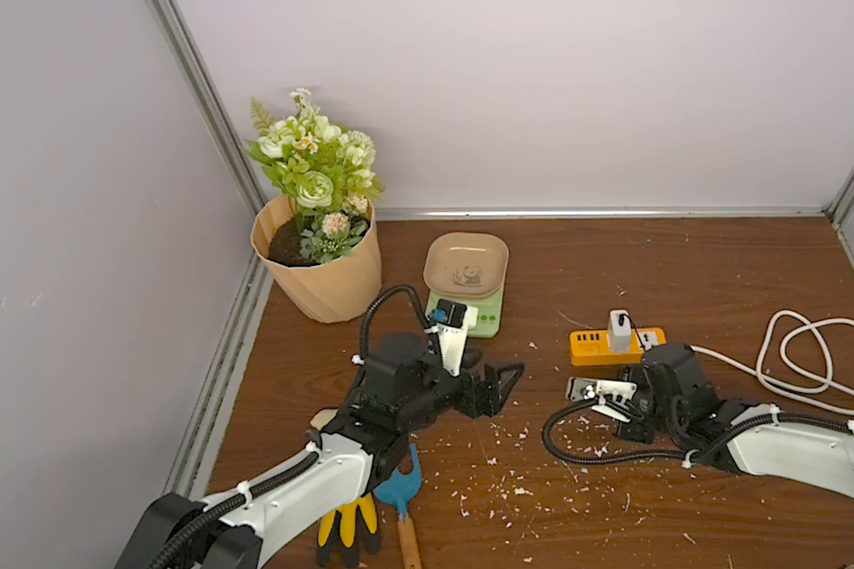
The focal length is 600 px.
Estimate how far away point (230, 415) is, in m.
0.973
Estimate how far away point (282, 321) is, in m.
1.074
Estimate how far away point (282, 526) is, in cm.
50.8
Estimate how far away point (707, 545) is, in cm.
83.4
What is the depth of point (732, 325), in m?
1.064
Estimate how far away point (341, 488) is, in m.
0.589
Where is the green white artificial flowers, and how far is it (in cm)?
(326, 174), 91.8 cm
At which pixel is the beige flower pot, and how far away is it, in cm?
(327, 259), 92.1 cm
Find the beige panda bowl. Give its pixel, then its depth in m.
(458, 265), 1.103 m
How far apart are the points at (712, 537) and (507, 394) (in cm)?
35.6
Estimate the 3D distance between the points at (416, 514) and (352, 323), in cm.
37.0
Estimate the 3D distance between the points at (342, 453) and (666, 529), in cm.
49.0
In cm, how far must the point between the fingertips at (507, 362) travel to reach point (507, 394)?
7.3
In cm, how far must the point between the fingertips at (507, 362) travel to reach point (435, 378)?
12.8
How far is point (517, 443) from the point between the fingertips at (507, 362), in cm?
15.6
